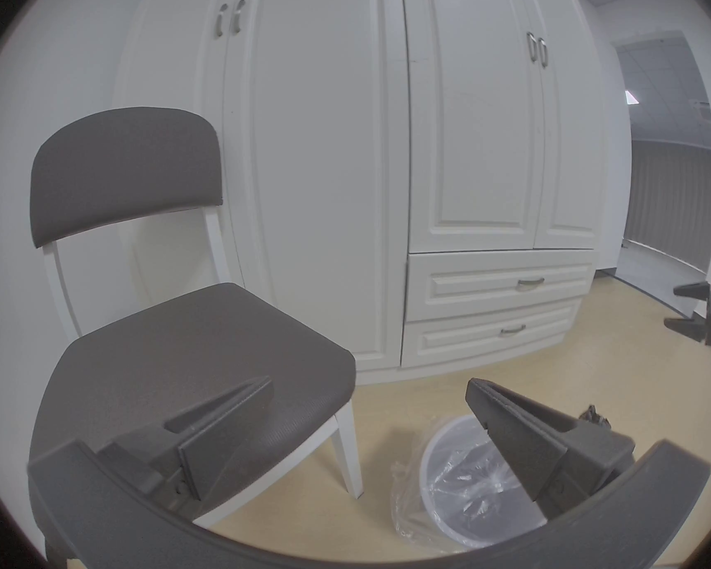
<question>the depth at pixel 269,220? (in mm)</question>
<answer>439 millimetres from the camera.</answer>
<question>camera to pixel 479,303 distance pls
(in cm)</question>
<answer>Pixel 479,303 sits about 54.5 centimetres away.</answer>
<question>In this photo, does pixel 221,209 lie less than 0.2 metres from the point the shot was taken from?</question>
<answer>Nope.</answer>
